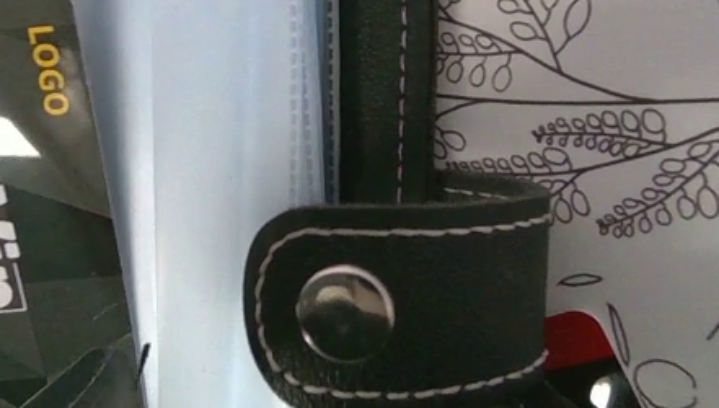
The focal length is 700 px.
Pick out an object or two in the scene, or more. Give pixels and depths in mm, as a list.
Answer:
- red card (595, 346): 93 mm
- strap (405, 299): 76 mm

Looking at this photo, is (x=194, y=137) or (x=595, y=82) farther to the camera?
(x=194, y=137)

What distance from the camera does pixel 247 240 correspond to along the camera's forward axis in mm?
106

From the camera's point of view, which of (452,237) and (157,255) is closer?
(452,237)

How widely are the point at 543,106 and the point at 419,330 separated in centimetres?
3.2

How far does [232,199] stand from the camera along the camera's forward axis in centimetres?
10.5

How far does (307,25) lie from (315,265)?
3.5cm

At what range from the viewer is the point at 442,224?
7.4 centimetres

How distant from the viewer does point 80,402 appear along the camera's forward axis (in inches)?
2.95

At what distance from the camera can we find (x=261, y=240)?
77 millimetres

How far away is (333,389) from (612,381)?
0.037 metres

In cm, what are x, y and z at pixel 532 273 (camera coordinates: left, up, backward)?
(-1.8, -0.7, -7.9)

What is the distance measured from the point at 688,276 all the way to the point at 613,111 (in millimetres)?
20

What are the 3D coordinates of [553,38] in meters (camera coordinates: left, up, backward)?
(-0.023, 0.020, -0.086)

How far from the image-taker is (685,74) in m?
0.079

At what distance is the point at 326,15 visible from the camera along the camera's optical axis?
0.093 meters

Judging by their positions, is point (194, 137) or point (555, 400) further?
point (194, 137)

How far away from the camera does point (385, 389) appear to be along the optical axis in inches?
3.11
